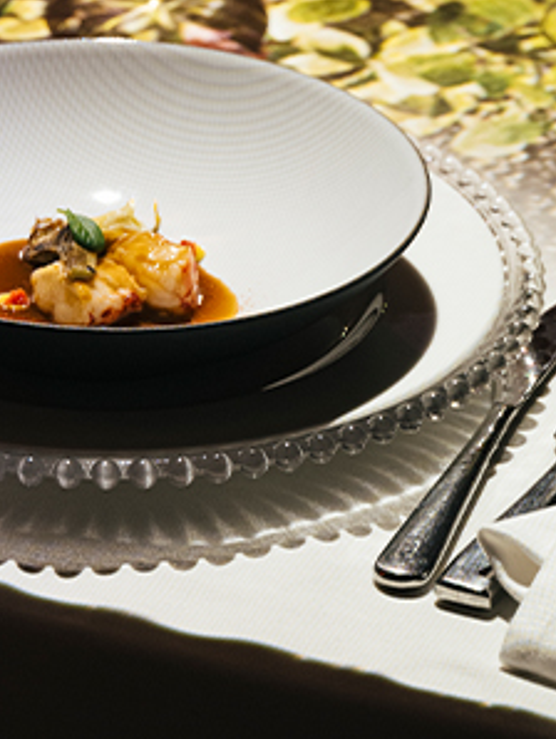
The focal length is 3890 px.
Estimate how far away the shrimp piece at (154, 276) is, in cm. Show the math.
Edges: (104, 257), (199, 256)
Real size ≈ 3.8 cm
Size in pixels = √((199 − 104)² + (257 − 256)²) = 95 px
Distance from the camera = focal length × real size / size in pixels = 3890 × 3.8 / 95 = 155.6 cm
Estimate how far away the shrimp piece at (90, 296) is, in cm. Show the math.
Edges: (32, 298), (139, 288)
Real size ≈ 4.2 cm
Size in pixels = √((139 − 32)² + (298 − 288)²) = 107 px
Distance from the camera = focal length × real size / size in pixels = 3890 × 4.2 / 107 = 152.7 cm
